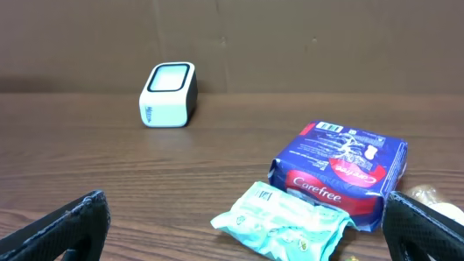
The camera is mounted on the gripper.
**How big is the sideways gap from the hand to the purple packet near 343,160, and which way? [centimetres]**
It comes to 10.8 centimetres to the right.

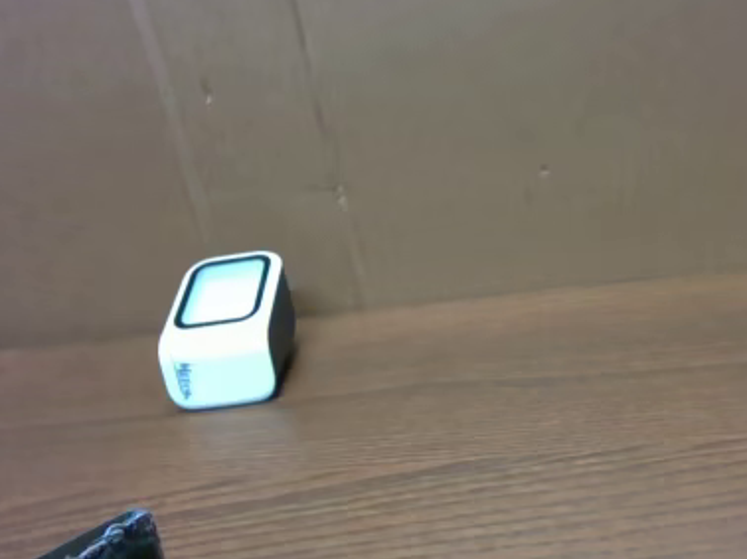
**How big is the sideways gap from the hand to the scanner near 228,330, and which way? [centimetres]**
It comes to 19.1 centimetres to the left.

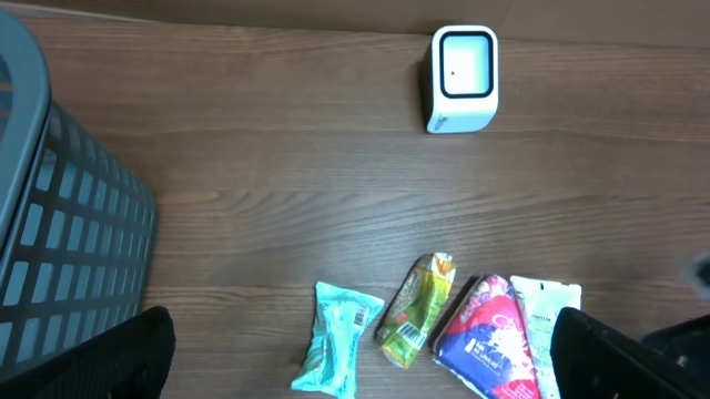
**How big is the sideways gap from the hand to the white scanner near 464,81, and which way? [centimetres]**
It comes to 13.8 centimetres to the right.

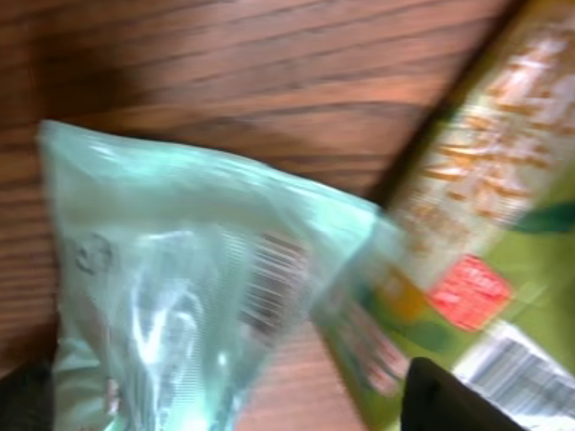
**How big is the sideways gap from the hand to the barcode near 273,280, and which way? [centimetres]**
It comes to 1.6 centimetres to the right.

